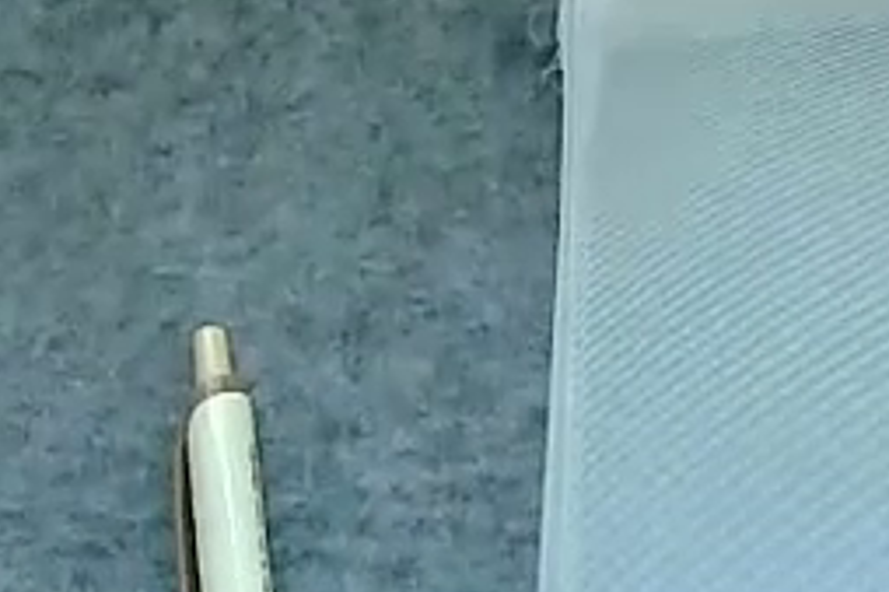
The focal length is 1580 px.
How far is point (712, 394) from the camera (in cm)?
23.2
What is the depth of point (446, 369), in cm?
25.1
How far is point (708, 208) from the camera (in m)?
0.25
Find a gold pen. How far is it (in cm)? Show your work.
Location: (229, 586)
Opposite edges: (179, 578), (269, 569)
Apparent size = √((269 - 179)² + (578 - 569)²) = 90 px
True size ≈ 1.4 cm
Distance = focal length · true size / apparent size = 1580 · 1.4 / 90 = 24.6 cm
